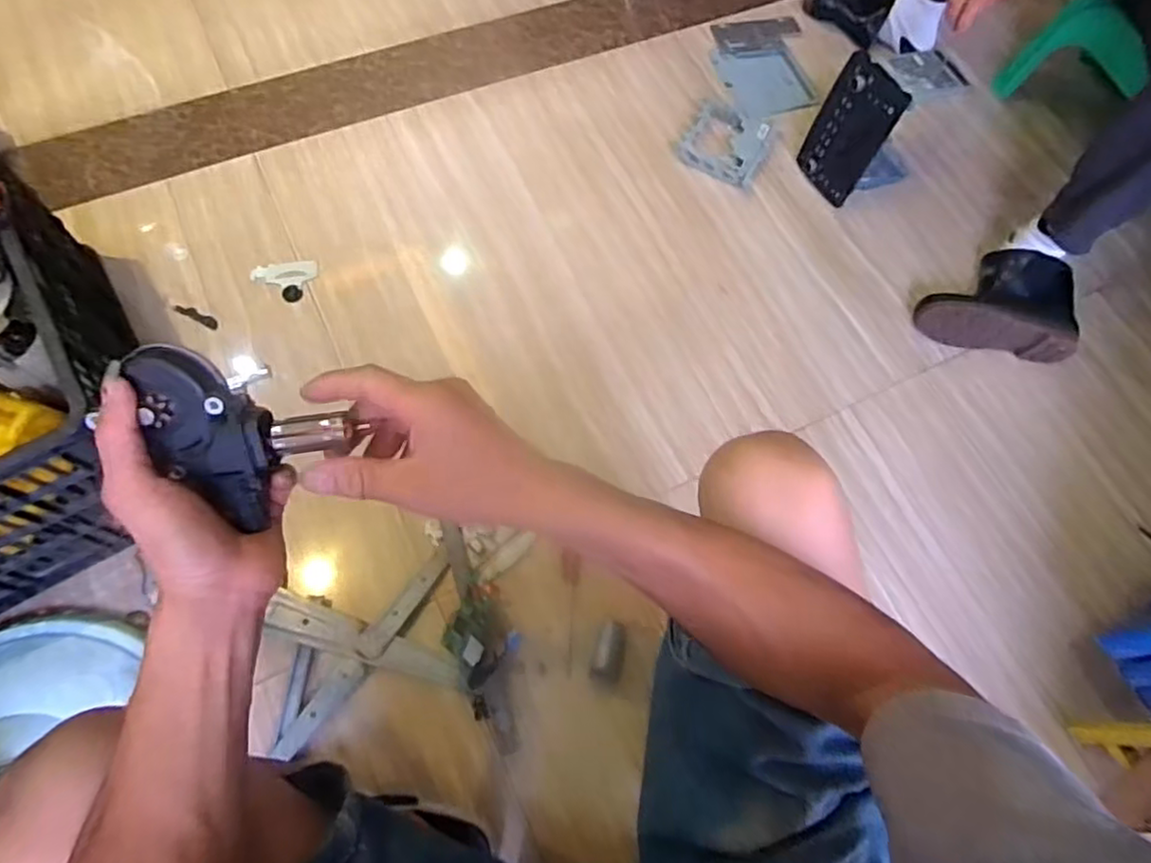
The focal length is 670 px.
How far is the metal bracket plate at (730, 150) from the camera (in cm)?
114.9
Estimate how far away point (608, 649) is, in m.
0.822
